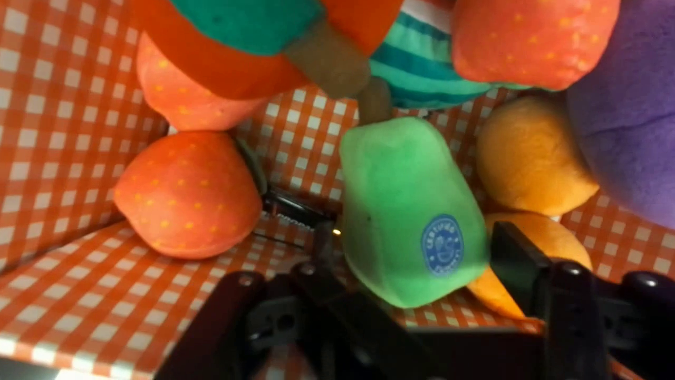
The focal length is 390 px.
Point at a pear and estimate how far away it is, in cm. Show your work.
Location: (404, 185)
Opposite edges: (358, 126), (444, 295)
Size in the image = sqrt((444 - 358)^2 + (295 - 126)^2) = 190 px
Real size: about 7.6 cm
Distance from the camera = focal length * real size / size in the image = 390 * 7.6 / 190 = 15.6 cm
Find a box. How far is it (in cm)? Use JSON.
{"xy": [53, 173], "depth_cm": 12.9}
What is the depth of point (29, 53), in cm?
10.8
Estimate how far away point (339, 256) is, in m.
0.195
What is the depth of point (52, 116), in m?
0.122
